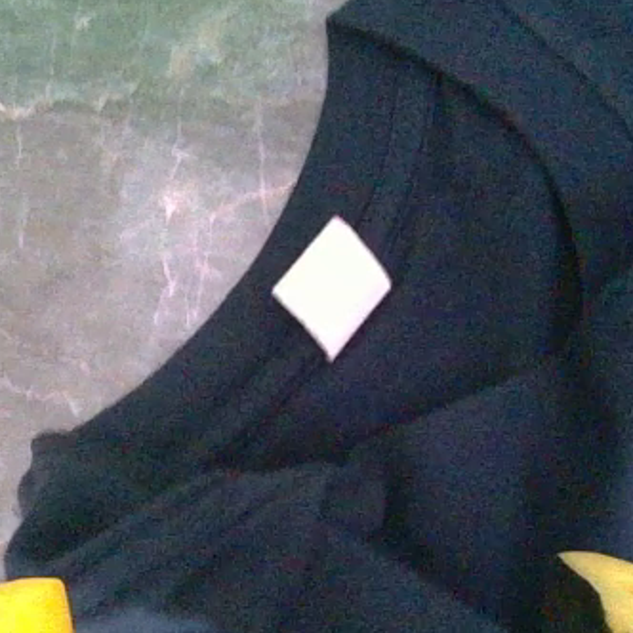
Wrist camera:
lateral correction for the navy cloth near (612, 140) ... right
measured fingertip distance to the small white label near (336, 283) ... 11.0 cm
the navy cloth offset from the jaw tips along pointing direction ... 11.7 cm
